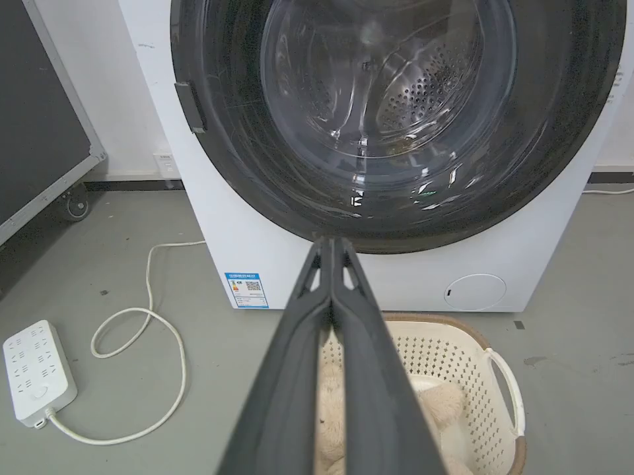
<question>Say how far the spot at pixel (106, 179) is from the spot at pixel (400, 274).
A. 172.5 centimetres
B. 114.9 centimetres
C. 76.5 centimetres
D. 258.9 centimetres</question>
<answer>B.</answer>
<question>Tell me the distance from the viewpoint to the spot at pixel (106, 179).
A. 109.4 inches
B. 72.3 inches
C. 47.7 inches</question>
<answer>C.</answer>
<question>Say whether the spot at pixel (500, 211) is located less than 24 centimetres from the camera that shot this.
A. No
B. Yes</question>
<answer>A.</answer>
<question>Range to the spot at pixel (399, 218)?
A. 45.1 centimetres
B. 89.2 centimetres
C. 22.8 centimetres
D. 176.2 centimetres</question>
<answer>A.</answer>
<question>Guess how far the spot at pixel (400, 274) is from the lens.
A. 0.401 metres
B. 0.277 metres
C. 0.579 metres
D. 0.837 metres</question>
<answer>C.</answer>
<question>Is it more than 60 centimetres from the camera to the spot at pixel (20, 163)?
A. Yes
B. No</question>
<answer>A.</answer>
